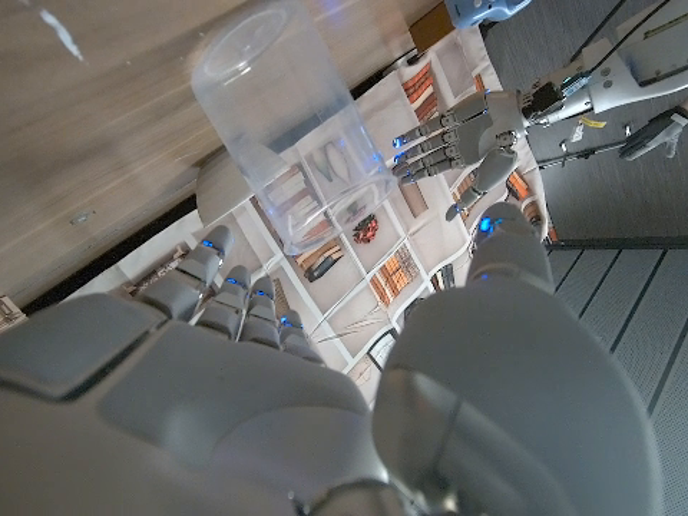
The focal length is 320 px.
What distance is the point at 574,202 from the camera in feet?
7.18

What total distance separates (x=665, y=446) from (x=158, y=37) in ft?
6.01

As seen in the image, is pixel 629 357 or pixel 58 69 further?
pixel 629 357

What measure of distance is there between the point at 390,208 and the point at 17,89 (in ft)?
2.98

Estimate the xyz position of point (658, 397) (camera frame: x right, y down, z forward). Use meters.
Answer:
(1.281, 0.531, 1.380)

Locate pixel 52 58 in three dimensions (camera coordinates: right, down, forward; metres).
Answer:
(-0.083, -0.052, 0.086)

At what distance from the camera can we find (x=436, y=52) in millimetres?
1006

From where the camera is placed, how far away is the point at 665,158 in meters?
1.75

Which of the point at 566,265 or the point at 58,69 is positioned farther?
the point at 566,265

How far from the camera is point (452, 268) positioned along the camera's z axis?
109.4cm

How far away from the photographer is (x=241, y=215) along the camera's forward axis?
72.3 cm

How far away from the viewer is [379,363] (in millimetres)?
945

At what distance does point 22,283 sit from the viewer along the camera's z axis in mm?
340

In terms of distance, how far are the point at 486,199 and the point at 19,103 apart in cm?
124.8

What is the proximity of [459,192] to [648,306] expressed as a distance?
1383mm

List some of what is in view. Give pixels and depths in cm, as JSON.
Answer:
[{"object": "printed bookshelf backdrop", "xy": [344, 250], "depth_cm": 87.3}]

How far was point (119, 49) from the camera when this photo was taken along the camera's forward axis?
0.335 ft

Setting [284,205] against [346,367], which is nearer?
[284,205]
